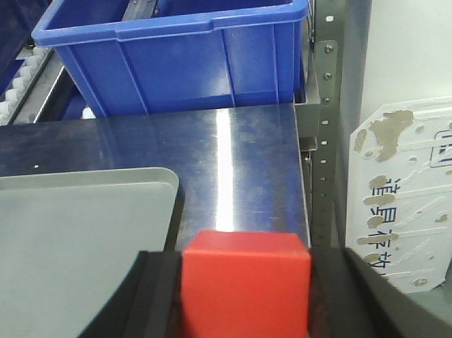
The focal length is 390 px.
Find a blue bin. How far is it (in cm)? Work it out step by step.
Location: (214, 50)
Edge pixels: (58, 54), (300, 54)
Apparent size = 300 - 58 = 242 px
Actual size ≈ 31.4 cm
Depth = focal length × actual size / apparent size = 390 × 31.4 / 242 = 50.6 cm
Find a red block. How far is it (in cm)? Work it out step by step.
Location: (244, 291)
Edge pixels: (182, 301), (307, 302)
Apparent size = √((307 - 182)² + (302 - 301)²) = 125 px
Actual size ≈ 3.2 cm
Depth = focal length × actual size / apparent size = 390 × 3.2 / 125 = 10.0 cm
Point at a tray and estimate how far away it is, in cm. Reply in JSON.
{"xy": [68, 230], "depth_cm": 42.5}
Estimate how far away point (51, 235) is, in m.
0.423
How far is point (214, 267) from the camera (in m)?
0.098
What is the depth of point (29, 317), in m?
0.355
